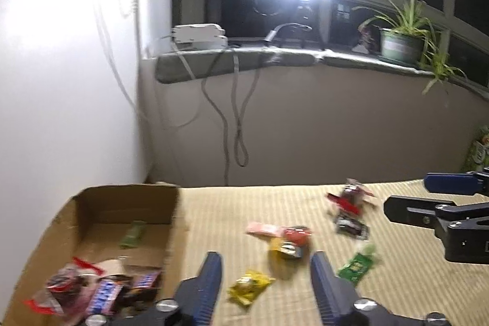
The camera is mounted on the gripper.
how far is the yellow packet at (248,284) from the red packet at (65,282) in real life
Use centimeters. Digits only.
18.2
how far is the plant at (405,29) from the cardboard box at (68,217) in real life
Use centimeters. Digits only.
91.1
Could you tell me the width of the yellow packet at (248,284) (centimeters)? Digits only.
2.8
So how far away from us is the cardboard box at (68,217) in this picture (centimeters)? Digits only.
25.3
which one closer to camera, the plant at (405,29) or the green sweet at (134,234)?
green sweet
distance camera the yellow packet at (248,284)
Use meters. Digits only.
0.243
